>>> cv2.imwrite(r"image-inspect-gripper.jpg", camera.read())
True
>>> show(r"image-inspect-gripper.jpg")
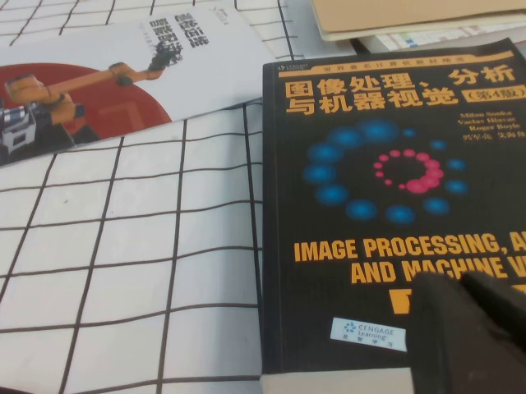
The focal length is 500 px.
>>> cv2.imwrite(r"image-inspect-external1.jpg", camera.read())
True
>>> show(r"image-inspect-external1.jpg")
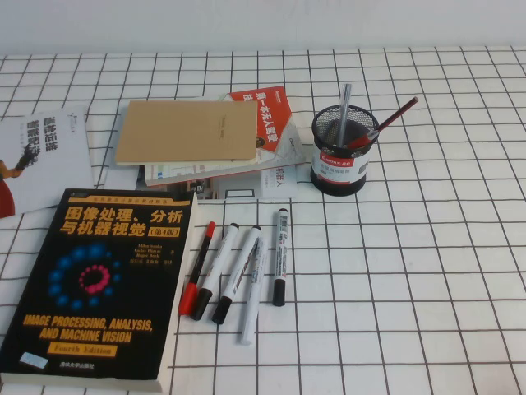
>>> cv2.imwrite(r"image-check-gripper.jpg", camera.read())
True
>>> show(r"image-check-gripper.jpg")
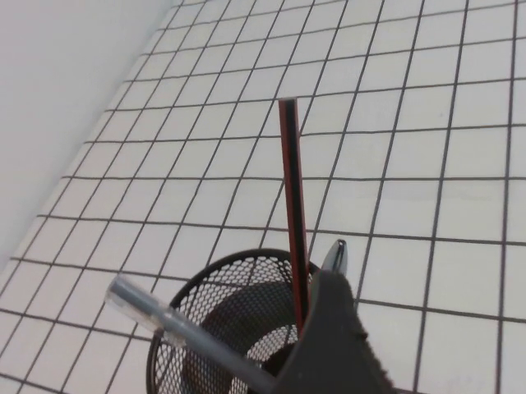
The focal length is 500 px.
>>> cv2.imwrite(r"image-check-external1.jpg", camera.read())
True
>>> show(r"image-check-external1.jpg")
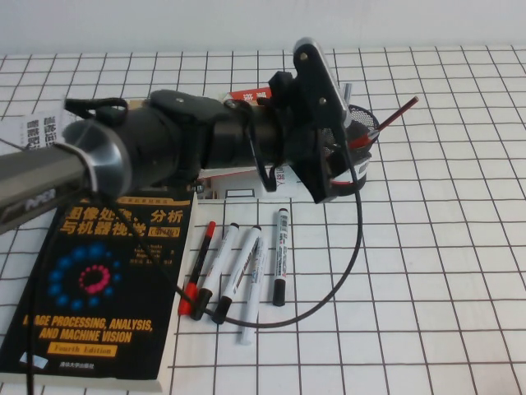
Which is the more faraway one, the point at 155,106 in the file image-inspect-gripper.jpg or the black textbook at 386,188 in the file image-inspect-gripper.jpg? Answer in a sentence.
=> That's the point at 155,106 in the file image-inspect-gripper.jpg.
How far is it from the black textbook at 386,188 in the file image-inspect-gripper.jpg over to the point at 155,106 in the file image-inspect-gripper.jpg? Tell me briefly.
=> Around 22.4 cm.
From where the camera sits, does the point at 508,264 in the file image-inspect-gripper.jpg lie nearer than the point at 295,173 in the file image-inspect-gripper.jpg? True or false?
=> true
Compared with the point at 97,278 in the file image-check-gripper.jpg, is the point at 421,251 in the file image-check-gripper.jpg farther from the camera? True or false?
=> false
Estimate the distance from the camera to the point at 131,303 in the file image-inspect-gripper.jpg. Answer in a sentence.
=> It's 27.2 cm away.
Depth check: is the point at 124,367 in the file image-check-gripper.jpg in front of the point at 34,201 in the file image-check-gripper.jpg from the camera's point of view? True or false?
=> true
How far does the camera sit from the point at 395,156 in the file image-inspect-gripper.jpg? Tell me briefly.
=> 29.8 cm.
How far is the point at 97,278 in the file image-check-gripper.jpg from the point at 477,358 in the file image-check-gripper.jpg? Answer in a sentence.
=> I get 27.3 cm.
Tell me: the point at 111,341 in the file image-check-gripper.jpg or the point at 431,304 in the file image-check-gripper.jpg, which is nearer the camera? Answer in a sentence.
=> It's the point at 431,304 in the file image-check-gripper.jpg.
